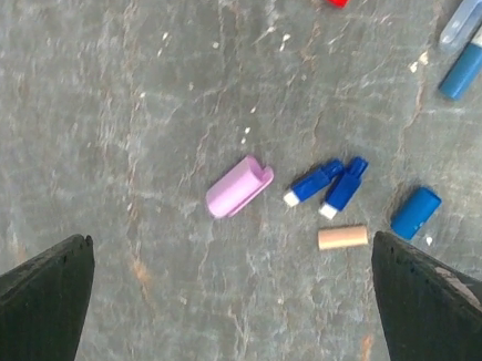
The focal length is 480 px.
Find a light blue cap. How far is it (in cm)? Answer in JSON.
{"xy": [475, 55], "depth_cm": 25.2}
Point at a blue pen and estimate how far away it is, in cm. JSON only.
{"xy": [475, 3], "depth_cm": 24.5}
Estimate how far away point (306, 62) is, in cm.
28.3
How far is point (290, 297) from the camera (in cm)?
33.1
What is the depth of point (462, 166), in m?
0.281
